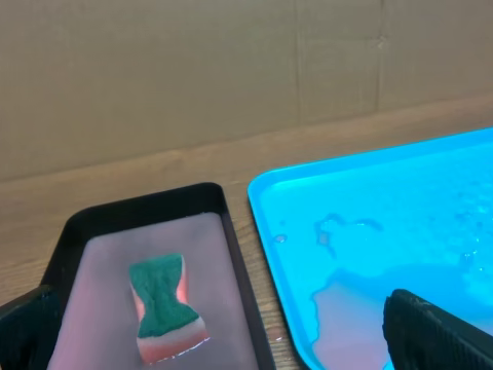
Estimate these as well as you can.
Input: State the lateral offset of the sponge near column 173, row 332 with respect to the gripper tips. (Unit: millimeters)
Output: Left by 38 millimeters.
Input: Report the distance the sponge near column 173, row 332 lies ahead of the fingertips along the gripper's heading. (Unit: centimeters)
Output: 10.7 centimeters.
